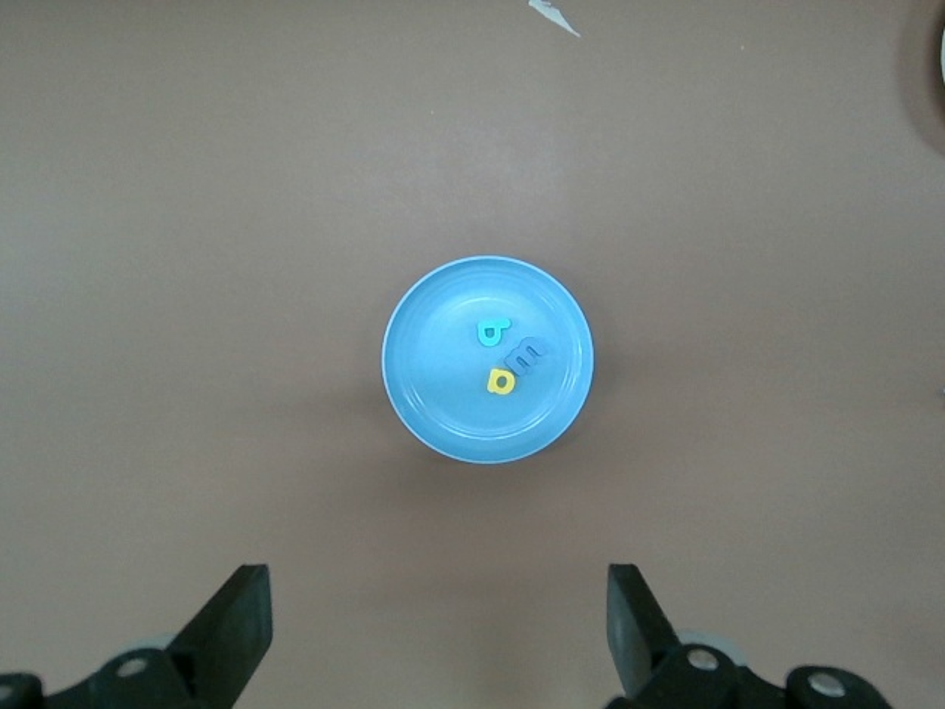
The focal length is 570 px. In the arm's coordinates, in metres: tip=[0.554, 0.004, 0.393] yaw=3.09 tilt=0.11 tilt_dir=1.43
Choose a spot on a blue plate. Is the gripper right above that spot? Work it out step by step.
Blue plate: at (488, 358)
Spot straight below the gripper: (470, 344)
Offset right in the image ≈ 0.016 m
Offset up in the image ≈ -0.014 m
Image right, in the arm's axes = (cos(yaw), sin(yaw)) = (cos(3.09), sin(3.09)) = (-0.999, 0.052)
Image up, in the arm's axes = (-sin(yaw), cos(yaw)) = (-0.052, -0.999)
Move = offset right × image right + offset up × image up = 0.016 × (-0.999, 0.052) + (-0.014) × (-0.052, -0.999) = (-0.015, 0.015) m
Target = tip + move = (0.554, 0.004) + (-0.015, 0.015) = (0.539, 0.019) m
Length of the move = √((-0.015)² + 0.015²) = 0.021 m
Lined up (within 0.02 m)? 0.021 ≥ 0.02, so no
